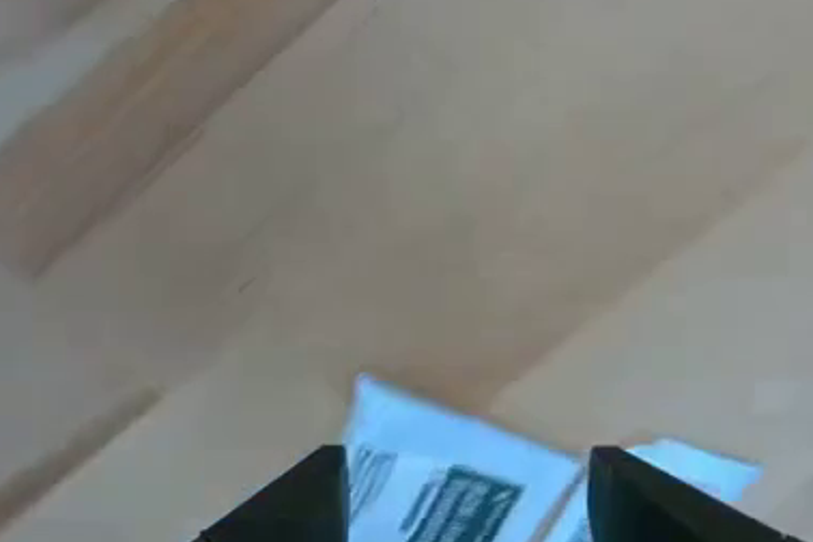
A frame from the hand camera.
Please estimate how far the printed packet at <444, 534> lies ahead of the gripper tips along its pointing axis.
0.046 metres.
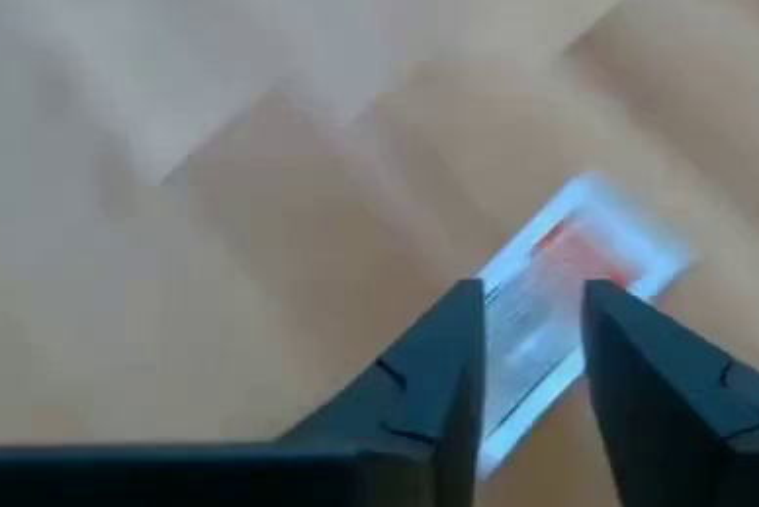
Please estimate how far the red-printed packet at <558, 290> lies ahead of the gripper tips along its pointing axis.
0.033 metres.
